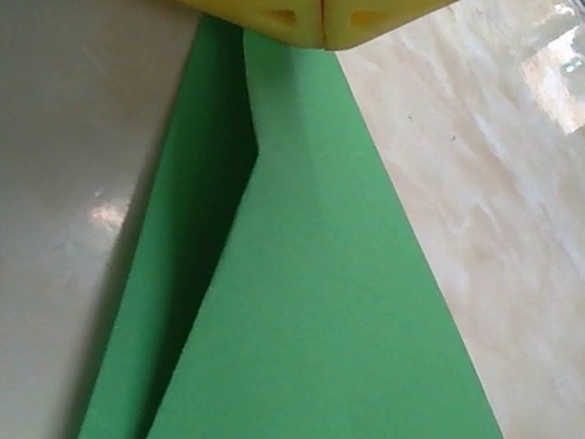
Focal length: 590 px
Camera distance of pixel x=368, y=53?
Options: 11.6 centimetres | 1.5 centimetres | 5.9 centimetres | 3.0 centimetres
11.6 centimetres
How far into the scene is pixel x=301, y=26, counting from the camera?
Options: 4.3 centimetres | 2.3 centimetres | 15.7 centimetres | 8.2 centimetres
8.2 centimetres
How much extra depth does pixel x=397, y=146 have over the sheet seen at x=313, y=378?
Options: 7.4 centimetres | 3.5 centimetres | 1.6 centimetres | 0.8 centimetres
3.5 centimetres
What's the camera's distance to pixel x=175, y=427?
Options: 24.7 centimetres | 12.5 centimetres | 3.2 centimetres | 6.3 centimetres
6.3 centimetres
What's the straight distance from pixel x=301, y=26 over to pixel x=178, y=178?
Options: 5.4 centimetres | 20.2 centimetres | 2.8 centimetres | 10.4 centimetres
2.8 centimetres
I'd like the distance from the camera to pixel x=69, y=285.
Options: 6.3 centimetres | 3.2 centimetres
6.3 centimetres
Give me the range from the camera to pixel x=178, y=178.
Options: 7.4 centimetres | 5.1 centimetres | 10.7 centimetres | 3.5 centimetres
7.4 centimetres
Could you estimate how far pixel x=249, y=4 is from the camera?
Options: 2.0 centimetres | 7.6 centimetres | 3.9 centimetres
7.6 centimetres
